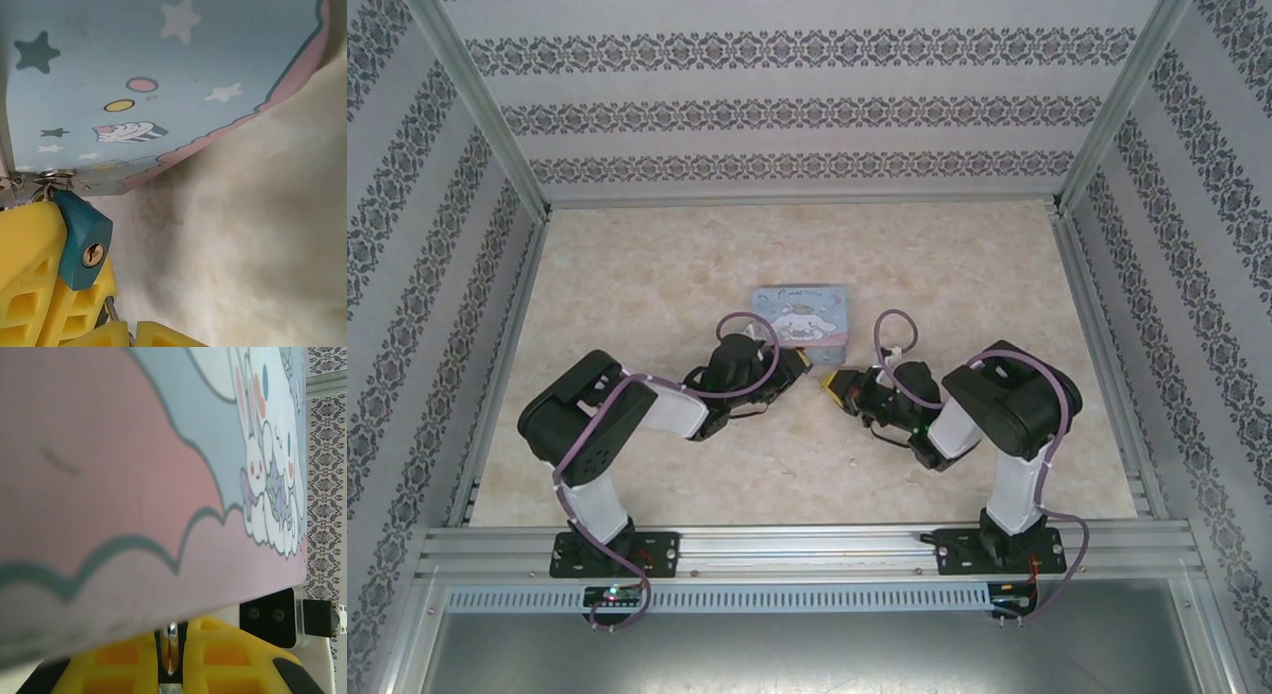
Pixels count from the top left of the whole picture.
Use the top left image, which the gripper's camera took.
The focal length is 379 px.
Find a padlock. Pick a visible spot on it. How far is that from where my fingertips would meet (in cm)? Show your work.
Where the fingertips would meet: pixel (133, 342), depth ≈ 9.3 cm
Padlock: pixel (81, 239), depth ≈ 11.3 cm
Ahead = object depth - fingertip depth = 11.3 - 9.3 = 2.0 cm
Right of the fingertips ≈ -1.5 cm
Down from the fingertips ≈ -2.4 cm
Distance = sqrt(ahead^2 + right^2 + down^2) = sqrt(2.0^2 + (-1.5)^2 + (-2.4)^2) = 3.5 cm
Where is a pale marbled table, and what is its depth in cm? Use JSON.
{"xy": [304, 254], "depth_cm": 9.1}
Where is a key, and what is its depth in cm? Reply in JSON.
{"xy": [109, 309], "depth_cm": 14.8}
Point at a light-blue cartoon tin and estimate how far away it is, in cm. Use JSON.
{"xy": [151, 52], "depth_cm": 6.1}
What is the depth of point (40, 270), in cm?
11.6
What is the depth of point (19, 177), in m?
0.118
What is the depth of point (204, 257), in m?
0.144
